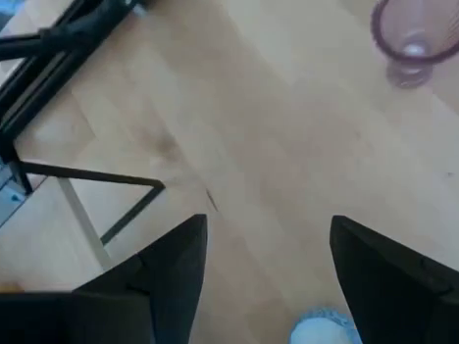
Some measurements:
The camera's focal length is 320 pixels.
<question>Which way is the pale patterned holder located at (323, 335) from the fingertips, left or right, and how far?
[a] right by 2 inches
[b] left by 2 inches</question>
<answer>[a] right by 2 inches</answer>
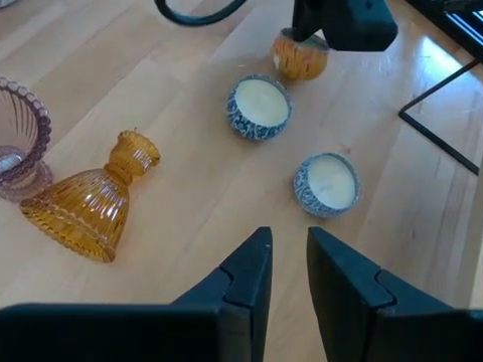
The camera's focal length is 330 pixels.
<question>Which way is the tipped amber holder located at (89, 202) from the fingertips, left or right, and how far?
[a] left by 5 inches
[b] right by 5 inches</question>
<answer>[a] left by 5 inches</answer>
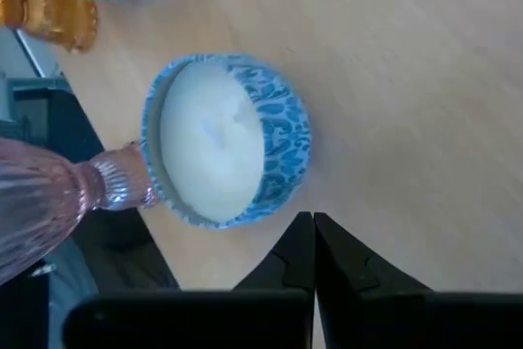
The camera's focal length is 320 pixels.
<question>Which way is the amber holder located at (49, 20) from the fingertips, left or right, and how far?
[a] right by 5 inches
[b] left by 5 inches</question>
<answer>[b] left by 5 inches</answer>
